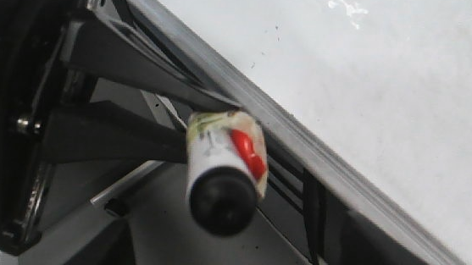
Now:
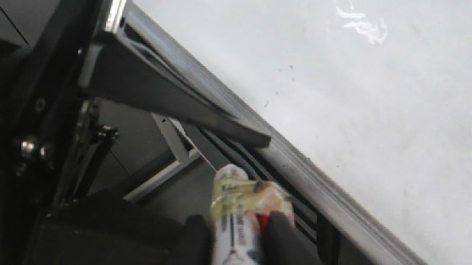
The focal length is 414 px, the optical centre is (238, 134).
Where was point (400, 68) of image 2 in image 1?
[377, 23]
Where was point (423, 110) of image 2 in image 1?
[397, 61]
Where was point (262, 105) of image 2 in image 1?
[249, 67]
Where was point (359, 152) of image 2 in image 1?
[339, 106]
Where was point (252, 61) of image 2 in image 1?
[240, 25]
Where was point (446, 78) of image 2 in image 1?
[418, 30]
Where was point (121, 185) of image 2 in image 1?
[114, 171]
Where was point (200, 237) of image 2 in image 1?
on the gripper
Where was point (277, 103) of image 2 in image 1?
[263, 64]
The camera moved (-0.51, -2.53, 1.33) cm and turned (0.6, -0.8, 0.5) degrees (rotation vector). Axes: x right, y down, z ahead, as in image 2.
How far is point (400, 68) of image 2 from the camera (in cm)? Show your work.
In image 1: (377, 23)
Lens distortion: small
Corrected for the turn = (377, 23) rotated by (-0.6, 0.8, -0.5) degrees = (382, 26)
Parallax in y = 26 - 68 = -42 px
Pixels from centre = 26 - 134 = -108 px
Depth = (focal length * move down - pixels from centre * move ahead) / parallax = (414 * (-2.53) - (-108) * 1.33) / (-42) = (-1047.42 - (-143.64)) / (-42) = -903.78 / (-42) = 21.5 cm
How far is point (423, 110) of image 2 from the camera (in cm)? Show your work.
In image 1: (397, 61)
Lens distortion: small
Corrected for the turn = (397, 61) rotated by (-0.6, 0.8, -0.5) degrees = (403, 64)
Parallax in y = 64 - 110 = -46 px
Pixels from centre = 64 - 134 = -70 px
Depth = (focal length * move down - pixels from centre * move ahead) / parallax = (414 * (-2.53) - (-70) * 1.33) / (-46) = (-1047.42 - (-93.1)) / (-46) = -954.32 / (-46) = 20.7 cm
